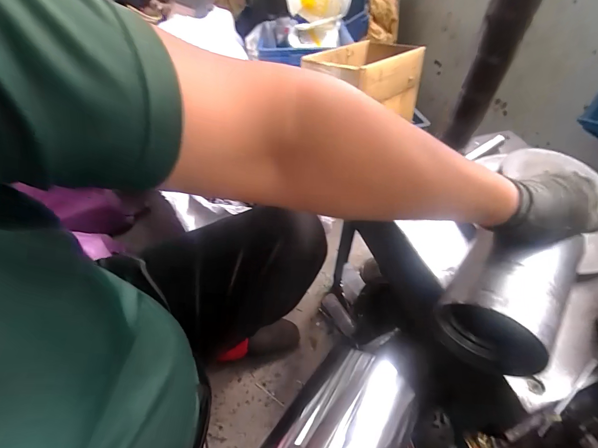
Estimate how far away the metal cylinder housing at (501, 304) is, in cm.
36.5
